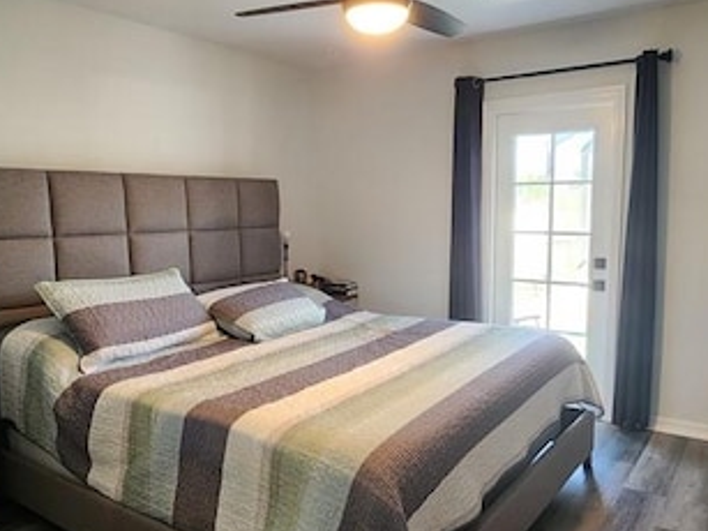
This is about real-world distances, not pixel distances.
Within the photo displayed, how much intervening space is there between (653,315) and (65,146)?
3.48 metres

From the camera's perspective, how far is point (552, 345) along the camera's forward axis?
115 inches

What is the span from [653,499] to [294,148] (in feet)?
11.0

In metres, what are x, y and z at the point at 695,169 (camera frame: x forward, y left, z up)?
(3.54, -1.93, 0.54)

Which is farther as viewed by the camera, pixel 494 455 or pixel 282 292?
pixel 282 292

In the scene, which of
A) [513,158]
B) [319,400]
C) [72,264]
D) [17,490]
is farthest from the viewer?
[513,158]

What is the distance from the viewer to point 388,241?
472cm

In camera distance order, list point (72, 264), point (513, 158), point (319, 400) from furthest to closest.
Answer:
point (513, 158) > point (72, 264) > point (319, 400)

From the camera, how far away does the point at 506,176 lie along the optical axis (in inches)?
164

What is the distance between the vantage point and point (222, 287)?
3.94m

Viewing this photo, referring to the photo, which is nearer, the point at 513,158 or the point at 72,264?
the point at 72,264

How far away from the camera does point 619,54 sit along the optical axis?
3678 millimetres

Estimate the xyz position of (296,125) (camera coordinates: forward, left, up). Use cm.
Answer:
(484, 47, 111)

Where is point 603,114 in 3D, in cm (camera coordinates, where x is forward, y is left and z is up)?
(377, -150, 92)

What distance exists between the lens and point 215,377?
2.37 metres

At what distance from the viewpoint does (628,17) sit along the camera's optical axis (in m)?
3.63

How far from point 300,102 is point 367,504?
150 inches

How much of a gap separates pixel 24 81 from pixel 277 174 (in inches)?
77.8

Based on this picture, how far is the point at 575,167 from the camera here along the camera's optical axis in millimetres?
3903

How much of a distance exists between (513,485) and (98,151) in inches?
109

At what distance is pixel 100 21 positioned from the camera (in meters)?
3.39

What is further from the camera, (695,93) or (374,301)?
(374,301)

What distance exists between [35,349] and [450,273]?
2.72 m
